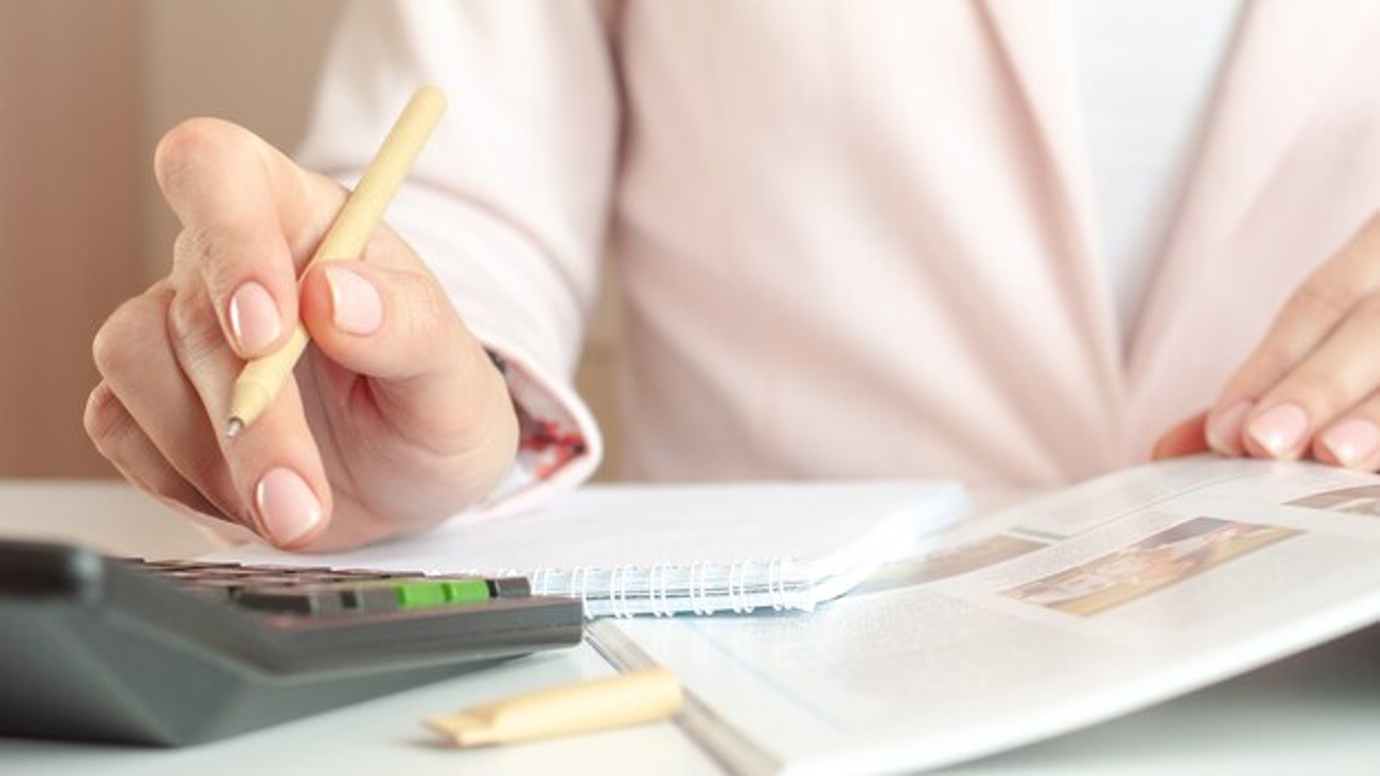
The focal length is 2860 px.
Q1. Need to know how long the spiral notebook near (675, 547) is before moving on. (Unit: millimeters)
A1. 193

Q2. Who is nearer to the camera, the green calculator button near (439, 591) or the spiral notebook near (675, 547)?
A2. green calculator button

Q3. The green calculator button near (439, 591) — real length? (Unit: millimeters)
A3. 19

